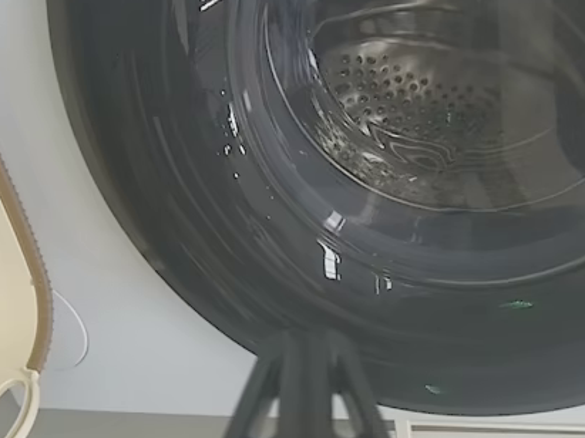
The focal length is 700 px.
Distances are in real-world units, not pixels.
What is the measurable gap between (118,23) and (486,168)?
228 mm

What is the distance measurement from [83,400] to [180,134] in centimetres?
29.5

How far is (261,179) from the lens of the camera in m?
0.44

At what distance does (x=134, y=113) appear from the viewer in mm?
394

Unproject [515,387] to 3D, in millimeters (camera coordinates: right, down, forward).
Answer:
(144, 110, 442)

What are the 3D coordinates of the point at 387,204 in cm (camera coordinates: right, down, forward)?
(6.1, -0.9, 44.7)

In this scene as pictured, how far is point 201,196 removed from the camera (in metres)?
0.42

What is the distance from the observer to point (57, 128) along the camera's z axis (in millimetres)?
455

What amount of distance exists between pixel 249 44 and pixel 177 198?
3.92 inches

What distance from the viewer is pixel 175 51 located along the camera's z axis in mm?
388

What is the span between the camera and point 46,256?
20.18 inches

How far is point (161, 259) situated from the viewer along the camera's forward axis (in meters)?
0.43

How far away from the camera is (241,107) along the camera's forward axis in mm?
420

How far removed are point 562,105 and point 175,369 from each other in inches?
13.56

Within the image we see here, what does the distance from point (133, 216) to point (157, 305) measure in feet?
0.39

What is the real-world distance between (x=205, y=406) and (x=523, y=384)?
0.837 feet

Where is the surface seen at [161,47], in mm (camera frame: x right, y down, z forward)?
(-71, -93, 383)

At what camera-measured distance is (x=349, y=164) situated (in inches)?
17.29
